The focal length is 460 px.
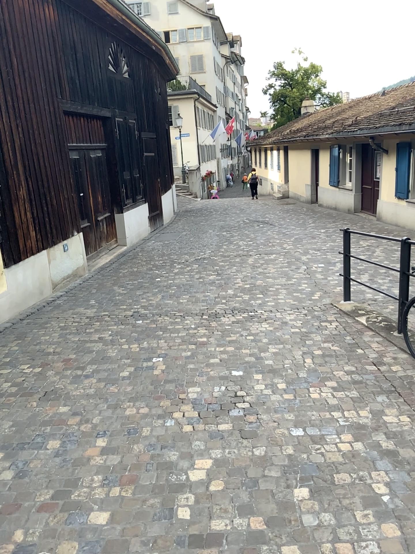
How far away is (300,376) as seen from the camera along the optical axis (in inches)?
151

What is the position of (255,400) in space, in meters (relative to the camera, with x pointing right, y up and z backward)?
(0.37, -0.98, -3.47)

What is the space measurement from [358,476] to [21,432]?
2.21 metres

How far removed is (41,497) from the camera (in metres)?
2.48

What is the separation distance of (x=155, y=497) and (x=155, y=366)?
184cm

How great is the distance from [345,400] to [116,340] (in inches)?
101

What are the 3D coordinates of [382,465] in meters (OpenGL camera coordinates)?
(0.99, -1.10, -2.60)

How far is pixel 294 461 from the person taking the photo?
2688mm

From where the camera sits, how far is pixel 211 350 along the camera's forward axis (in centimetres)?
453

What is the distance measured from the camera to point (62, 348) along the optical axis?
4824 mm

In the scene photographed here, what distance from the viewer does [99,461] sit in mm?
2805

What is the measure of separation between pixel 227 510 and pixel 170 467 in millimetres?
502

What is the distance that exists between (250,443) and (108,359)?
2.00 meters

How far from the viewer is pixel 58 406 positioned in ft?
11.6

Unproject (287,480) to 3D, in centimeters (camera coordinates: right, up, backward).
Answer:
(44, -114, -251)

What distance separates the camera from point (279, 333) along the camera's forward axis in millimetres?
4898

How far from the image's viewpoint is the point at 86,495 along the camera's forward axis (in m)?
2.48
